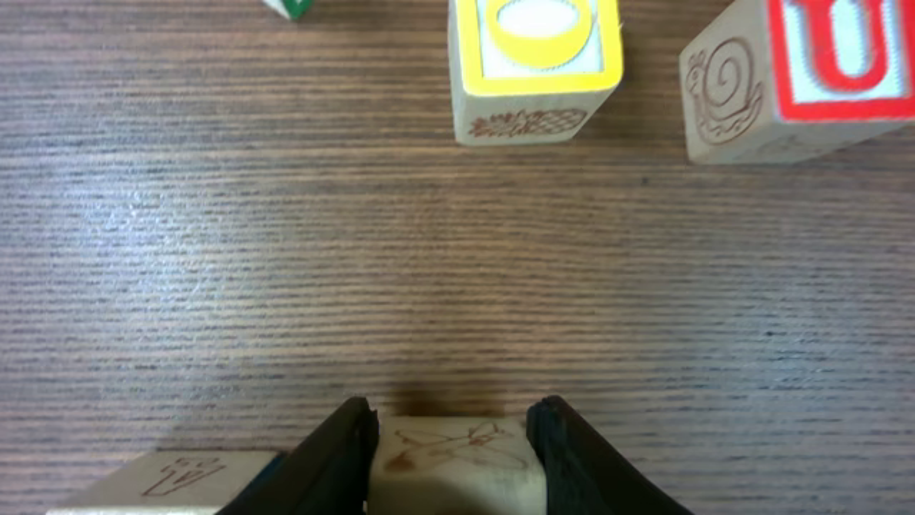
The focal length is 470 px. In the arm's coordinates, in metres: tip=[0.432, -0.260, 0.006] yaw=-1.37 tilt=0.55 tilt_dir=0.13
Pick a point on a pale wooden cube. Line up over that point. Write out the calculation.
Pale wooden cube: pixel (455, 465)
Going straight down, the gripper lands at: (453, 422)
Error right in the picture: about -0.001 m
Error up in the picture: about -0.003 m
Picture right, in the arm's axes = (cos(yaw), sin(yaw)) = (cos(-1.37), sin(-1.37)) = (0.199, -0.980)
Picture up, in the arm's axes = (-sin(yaw), cos(yaw)) = (0.980, 0.199)
Move = error right * picture right + error up * picture up = -0.001 * (0.199, -0.980) + (-0.003) * (0.980, 0.199) = (-0.003, 0.000) m
New position = tip + move = (0.432, -0.260) + (-0.003, 0.000) = (0.429, -0.260) m
Distance to move = sqrt((-0.003)^2 + 0.000^2) = 0.003 m
Already lined up (within 0.02 m)? 0.003 < 0.02, so yes
